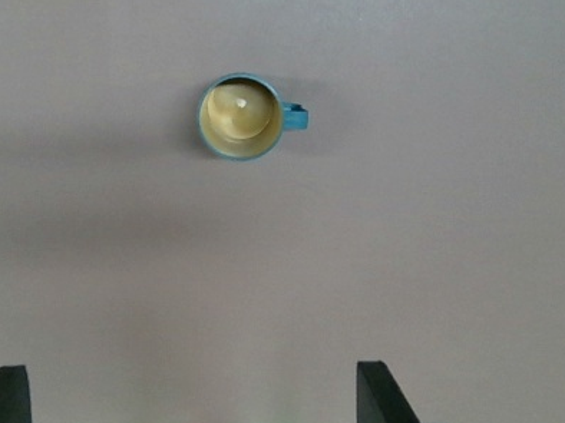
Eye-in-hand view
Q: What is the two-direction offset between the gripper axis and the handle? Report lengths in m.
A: 0.083 meters right / 0.069 meters up
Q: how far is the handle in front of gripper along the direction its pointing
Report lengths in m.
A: 0.433 meters
